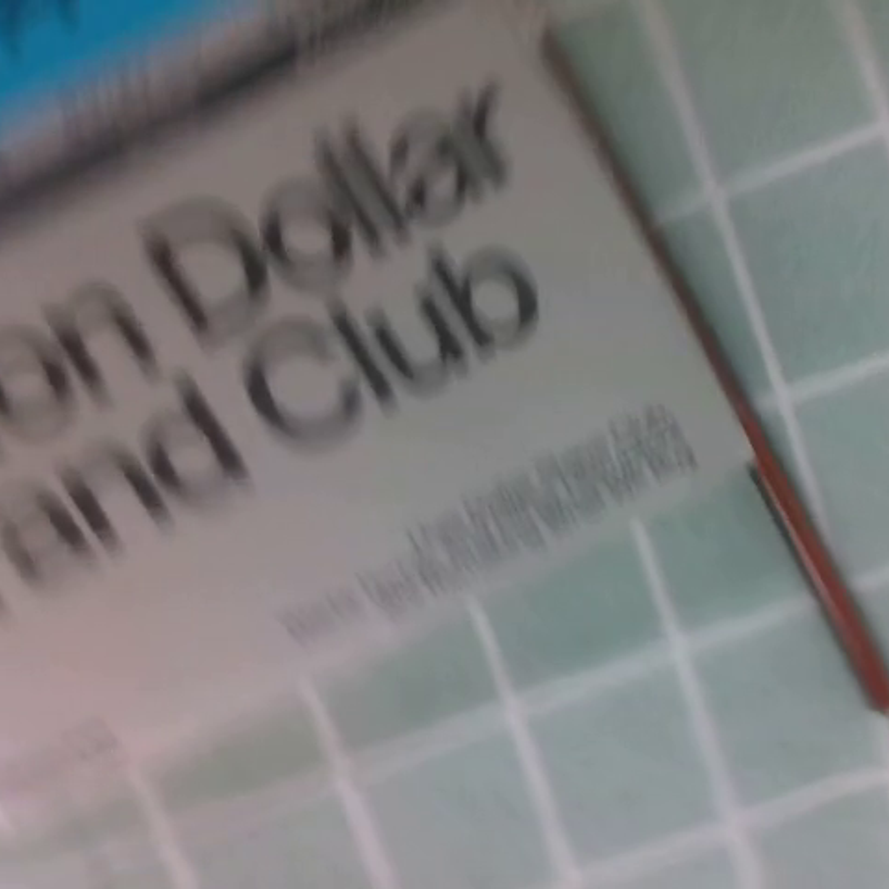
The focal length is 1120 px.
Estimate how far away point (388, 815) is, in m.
0.25
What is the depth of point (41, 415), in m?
0.21
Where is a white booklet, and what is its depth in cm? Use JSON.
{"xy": [343, 356], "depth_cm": 21.5}
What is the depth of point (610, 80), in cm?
23.8
